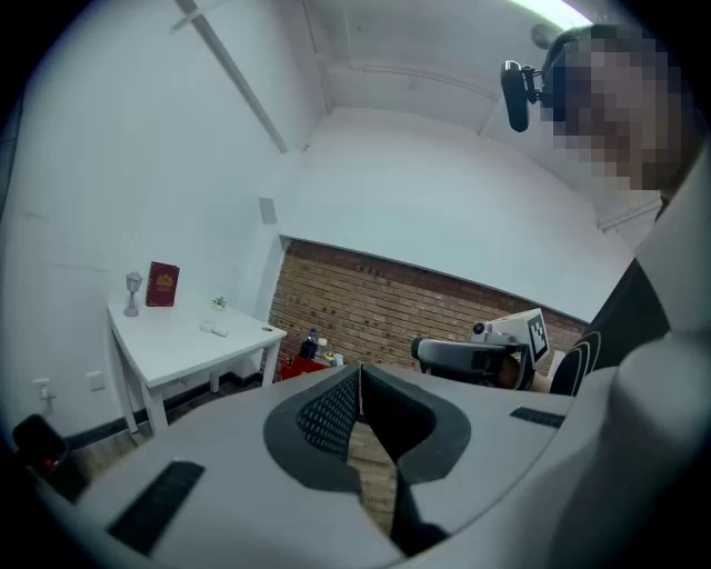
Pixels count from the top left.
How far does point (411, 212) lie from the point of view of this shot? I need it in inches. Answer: Roughly 47.4 in.
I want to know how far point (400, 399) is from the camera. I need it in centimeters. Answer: It's 6.5 cm away.
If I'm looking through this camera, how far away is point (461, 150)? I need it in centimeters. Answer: Its depth is about 119.6 cm.
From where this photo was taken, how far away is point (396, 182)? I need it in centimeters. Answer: Estimated at 123.7 cm.
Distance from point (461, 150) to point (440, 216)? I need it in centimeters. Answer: Around 82.0 cm, point to point.
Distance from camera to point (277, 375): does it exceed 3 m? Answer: No
